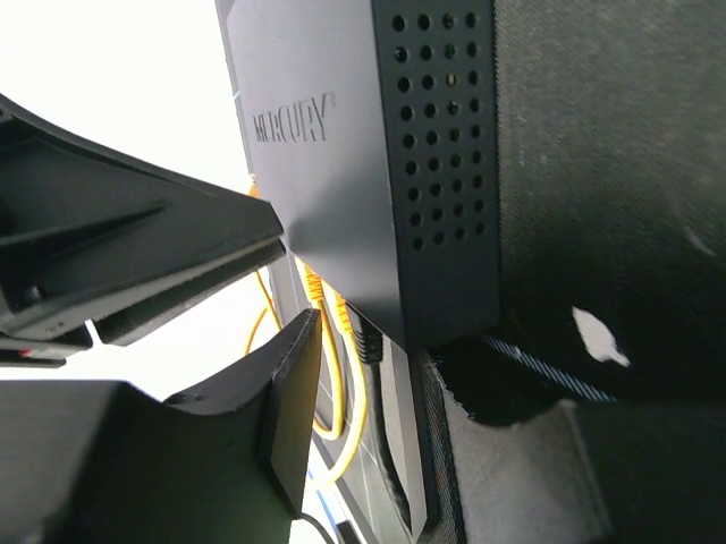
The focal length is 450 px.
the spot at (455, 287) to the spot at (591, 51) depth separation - 2.8 cm
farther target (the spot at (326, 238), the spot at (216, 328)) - The spot at (216, 328)
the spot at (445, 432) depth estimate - 6.8 cm
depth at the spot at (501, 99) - 8.7 cm
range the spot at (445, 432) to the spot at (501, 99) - 6.3 cm
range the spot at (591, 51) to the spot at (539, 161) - 2.0 cm
